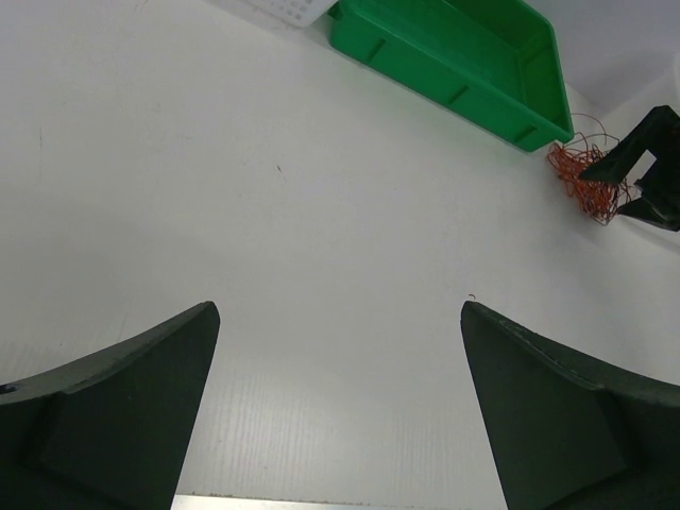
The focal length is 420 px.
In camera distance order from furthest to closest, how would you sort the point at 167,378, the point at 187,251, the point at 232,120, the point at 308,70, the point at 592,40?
the point at 592,40 → the point at 308,70 → the point at 232,120 → the point at 187,251 → the point at 167,378

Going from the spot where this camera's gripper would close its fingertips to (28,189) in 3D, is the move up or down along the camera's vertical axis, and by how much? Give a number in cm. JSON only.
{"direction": "up", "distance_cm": 6.7}

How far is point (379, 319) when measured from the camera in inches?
15.29

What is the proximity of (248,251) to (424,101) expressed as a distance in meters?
0.326

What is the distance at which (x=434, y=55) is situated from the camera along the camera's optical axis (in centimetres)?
47.1

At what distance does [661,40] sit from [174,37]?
0.761 meters

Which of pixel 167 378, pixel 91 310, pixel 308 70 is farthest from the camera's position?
pixel 308 70

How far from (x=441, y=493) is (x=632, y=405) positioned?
1.156 feet

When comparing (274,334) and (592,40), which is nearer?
(274,334)

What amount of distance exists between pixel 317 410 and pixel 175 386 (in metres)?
0.238

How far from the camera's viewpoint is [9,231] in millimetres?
271

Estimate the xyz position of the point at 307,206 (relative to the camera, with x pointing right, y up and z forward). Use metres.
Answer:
(-0.033, 0.051, 0.391)

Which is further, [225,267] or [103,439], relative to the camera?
[225,267]

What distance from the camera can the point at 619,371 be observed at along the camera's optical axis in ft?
0.280

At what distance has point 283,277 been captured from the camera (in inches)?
13.99

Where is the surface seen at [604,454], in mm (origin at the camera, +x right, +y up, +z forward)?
(43, -32, 68)

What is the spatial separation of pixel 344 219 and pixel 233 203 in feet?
0.357

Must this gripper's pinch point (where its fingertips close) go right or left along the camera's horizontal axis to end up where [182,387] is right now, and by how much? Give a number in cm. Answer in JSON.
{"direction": "left", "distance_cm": 4.3}

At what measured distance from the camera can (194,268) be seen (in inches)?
12.68

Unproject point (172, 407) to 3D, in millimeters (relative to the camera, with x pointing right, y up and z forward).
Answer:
(-45, -38, 109)

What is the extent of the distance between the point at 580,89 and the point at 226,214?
75.6cm

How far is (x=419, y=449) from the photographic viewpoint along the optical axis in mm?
364

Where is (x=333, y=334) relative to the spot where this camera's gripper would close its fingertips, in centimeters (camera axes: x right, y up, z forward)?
(-0.6, -4.5, 21.1)

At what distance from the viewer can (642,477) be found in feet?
0.198

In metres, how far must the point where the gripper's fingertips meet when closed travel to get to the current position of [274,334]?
0.198

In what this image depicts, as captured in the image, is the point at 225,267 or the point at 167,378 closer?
the point at 167,378

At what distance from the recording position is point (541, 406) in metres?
0.089
